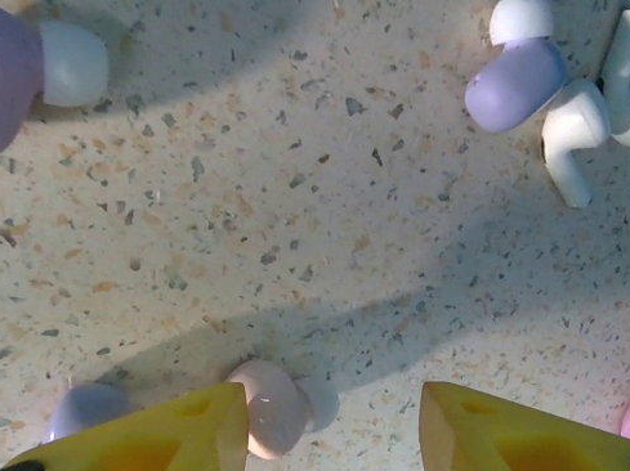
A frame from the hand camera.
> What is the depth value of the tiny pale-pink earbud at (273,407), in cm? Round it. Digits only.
10
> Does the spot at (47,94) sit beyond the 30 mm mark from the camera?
Yes.
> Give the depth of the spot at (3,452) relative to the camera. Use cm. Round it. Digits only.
10
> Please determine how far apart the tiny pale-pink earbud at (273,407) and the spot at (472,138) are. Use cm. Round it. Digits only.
7
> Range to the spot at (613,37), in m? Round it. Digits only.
0.12
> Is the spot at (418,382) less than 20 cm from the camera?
Yes.
